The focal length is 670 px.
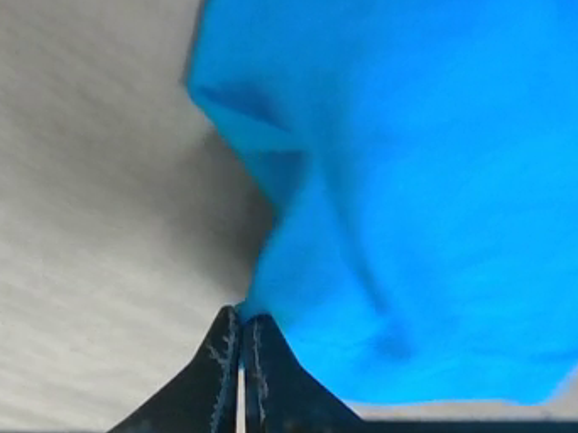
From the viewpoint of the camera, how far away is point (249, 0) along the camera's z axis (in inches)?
5.49

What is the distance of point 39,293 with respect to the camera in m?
0.16

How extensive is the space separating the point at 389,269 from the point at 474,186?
0.105 feet

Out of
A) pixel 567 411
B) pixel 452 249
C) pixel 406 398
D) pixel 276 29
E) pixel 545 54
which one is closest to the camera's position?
pixel 276 29

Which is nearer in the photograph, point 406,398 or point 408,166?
point 408,166

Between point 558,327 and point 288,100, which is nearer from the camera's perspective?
point 288,100

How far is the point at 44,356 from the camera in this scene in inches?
6.78

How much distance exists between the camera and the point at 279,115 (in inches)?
6.13

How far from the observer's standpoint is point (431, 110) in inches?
6.56

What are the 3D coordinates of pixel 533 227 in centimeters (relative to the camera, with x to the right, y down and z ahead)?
(7.1, 0.3, 19.7)

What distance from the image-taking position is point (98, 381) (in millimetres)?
183

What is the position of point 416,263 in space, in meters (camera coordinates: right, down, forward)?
(0.036, 0.013, 0.189)

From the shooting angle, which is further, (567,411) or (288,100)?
(567,411)

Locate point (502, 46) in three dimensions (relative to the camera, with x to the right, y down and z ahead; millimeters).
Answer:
(51, -41, 163)

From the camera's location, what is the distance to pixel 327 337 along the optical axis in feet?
0.63

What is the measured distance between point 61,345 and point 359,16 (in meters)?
0.11

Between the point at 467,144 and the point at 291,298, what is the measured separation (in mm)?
62

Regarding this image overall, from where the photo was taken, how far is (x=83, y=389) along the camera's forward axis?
182 mm

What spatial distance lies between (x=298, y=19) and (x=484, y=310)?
0.367ft

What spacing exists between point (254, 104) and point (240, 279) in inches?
2.00

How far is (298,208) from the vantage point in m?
0.17

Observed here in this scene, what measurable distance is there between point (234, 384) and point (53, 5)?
0.08 m

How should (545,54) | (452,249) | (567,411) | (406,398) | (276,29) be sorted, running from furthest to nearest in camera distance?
1. (567,411)
2. (406,398)
3. (452,249)
4. (545,54)
5. (276,29)
